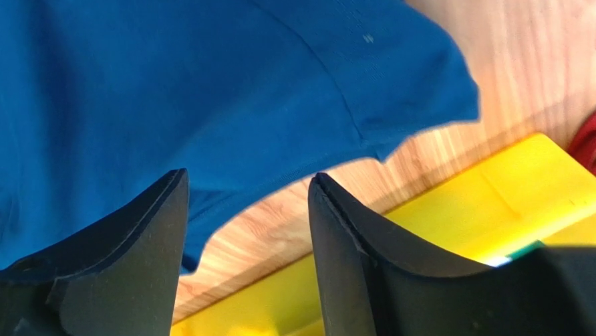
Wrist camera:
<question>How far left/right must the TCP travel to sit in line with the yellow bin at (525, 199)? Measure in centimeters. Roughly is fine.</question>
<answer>right: 17</answer>
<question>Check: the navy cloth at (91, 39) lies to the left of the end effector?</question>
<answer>yes</answer>
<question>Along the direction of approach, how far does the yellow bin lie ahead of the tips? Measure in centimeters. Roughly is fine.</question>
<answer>5</answer>
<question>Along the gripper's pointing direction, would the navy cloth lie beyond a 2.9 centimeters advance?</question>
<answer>yes</answer>
